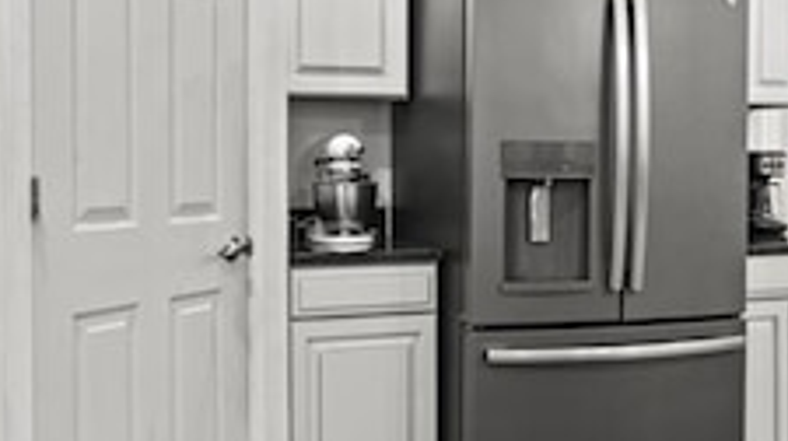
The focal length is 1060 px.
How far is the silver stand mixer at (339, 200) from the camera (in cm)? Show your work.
Endpoints: (342, 131), (342, 253)
True size ≈ 38.2 cm
Size in the image = 253 - 131 = 122 px
Depth = focal length · true size / size in the image = 1060 · 38.2 / 122 = 331.9 cm
